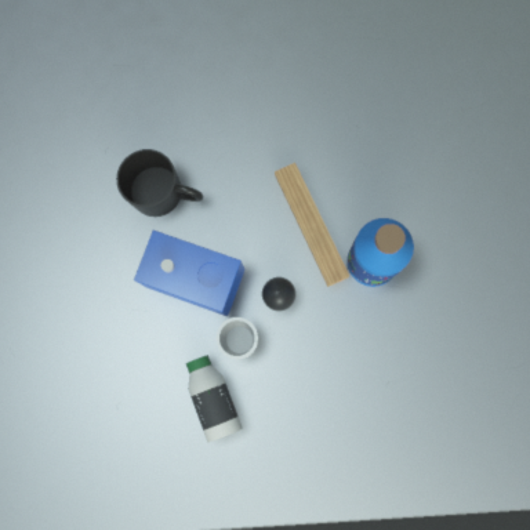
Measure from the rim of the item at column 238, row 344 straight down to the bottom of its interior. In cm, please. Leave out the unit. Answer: 4.3
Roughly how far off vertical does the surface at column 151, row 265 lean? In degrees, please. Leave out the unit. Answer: 90
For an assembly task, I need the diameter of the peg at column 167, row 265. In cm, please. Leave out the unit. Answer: 1.4
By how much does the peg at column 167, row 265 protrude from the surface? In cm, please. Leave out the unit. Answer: 1.0
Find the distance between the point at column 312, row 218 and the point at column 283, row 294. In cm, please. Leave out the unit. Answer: 10.8
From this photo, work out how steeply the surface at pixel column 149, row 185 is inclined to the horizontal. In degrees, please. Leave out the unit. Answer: 0
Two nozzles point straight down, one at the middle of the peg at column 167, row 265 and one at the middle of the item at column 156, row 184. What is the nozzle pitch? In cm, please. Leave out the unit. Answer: 11.7
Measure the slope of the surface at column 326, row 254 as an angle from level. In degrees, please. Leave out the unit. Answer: 0
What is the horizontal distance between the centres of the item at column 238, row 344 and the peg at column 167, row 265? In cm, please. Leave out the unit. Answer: 11.5
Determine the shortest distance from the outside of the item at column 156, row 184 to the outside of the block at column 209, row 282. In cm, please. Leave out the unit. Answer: 3.1
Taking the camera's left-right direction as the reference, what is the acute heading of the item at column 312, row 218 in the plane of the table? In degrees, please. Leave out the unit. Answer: 66
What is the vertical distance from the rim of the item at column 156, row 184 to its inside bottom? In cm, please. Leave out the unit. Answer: 5.9
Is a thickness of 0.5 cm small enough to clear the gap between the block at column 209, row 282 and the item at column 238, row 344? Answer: Yes
